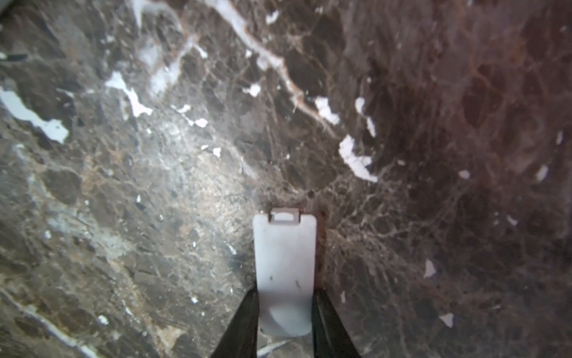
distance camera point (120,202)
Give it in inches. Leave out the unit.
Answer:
3.5
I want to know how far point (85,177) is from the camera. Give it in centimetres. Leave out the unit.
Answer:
8.8
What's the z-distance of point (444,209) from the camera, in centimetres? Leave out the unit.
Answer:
8.3
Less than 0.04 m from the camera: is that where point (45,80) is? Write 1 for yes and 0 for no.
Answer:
0
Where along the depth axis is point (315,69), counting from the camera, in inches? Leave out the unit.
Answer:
2.9
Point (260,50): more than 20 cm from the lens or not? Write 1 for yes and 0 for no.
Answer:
0
